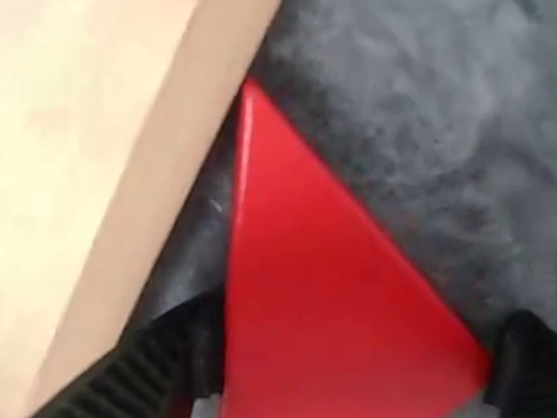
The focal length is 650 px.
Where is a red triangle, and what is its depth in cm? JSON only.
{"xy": [348, 357], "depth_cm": 11.1}
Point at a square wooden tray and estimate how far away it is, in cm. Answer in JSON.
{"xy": [32, 34], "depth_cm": 9.9}
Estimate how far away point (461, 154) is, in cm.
10.5
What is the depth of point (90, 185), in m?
0.11
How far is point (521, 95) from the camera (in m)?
0.10
